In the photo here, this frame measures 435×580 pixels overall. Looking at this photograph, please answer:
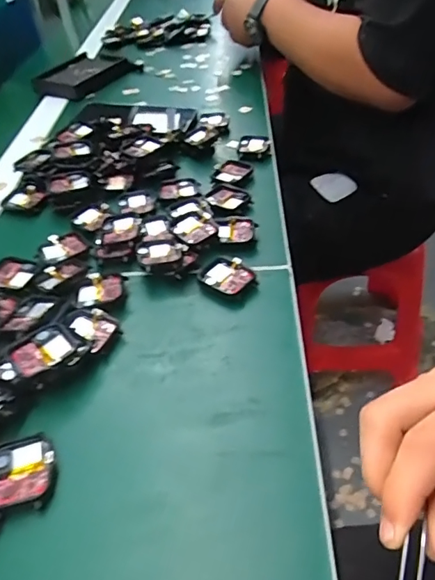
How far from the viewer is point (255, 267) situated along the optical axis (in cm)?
42.2

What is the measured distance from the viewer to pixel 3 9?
4.491 feet

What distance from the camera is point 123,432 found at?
0.32m

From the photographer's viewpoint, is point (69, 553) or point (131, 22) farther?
point (131, 22)

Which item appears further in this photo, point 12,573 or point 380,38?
point 380,38

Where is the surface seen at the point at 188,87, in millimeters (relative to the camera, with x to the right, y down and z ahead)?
(-43, -307, 730)

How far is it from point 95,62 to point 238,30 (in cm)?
24.7

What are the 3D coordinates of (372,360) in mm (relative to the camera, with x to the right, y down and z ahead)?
(350, 159, 1093)

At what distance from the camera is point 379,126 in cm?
74.7

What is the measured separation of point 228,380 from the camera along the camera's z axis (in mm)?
343

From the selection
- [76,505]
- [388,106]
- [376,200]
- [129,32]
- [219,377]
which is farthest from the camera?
[129,32]

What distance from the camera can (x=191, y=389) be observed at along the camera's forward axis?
339 mm

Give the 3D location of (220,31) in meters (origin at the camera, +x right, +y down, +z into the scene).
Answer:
(0.007, -0.502, 0.928)

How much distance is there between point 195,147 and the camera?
1.841ft

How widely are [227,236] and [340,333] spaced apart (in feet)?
3.12

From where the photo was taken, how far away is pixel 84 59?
2.678 ft

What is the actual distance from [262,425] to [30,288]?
226mm

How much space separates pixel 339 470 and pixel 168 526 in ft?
2.74

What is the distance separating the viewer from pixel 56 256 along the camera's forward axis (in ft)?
1.47

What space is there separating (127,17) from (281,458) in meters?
0.96

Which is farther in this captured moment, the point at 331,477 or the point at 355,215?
the point at 331,477

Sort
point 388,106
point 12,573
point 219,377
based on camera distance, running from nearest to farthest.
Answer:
point 12,573, point 219,377, point 388,106

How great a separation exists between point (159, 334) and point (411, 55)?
1.618ft
